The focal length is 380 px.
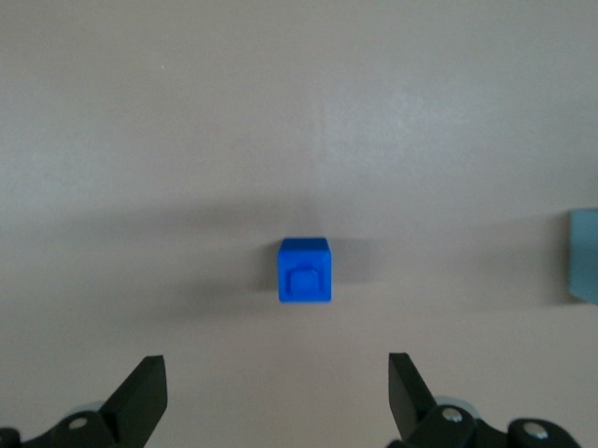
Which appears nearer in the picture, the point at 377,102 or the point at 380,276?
the point at 377,102

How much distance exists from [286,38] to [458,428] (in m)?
0.358

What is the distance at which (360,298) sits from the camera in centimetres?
39.6

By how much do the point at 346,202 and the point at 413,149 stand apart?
0.085m

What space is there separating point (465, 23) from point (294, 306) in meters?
0.328

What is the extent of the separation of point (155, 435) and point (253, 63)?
41.5 cm

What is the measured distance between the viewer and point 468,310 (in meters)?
0.396

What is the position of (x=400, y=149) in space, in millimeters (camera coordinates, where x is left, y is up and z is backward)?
(-101, 74, -374)

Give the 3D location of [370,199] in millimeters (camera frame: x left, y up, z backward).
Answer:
(-73, 25, -381)

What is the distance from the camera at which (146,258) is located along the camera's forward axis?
393mm

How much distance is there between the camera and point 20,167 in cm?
38.2

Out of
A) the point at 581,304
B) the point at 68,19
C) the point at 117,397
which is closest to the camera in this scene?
the point at 117,397

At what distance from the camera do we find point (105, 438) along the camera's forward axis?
9.6cm

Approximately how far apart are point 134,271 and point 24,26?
0.259m

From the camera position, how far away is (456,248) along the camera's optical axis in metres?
0.387

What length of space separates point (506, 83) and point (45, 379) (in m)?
0.575

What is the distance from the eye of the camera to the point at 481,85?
0.364 metres

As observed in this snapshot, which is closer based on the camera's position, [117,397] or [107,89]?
[117,397]

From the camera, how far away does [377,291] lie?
1.295 feet

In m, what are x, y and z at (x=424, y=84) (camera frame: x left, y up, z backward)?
(-0.123, 0.137, -0.364)

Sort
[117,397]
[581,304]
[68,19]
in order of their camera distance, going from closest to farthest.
[117,397] → [68,19] → [581,304]

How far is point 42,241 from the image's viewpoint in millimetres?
392
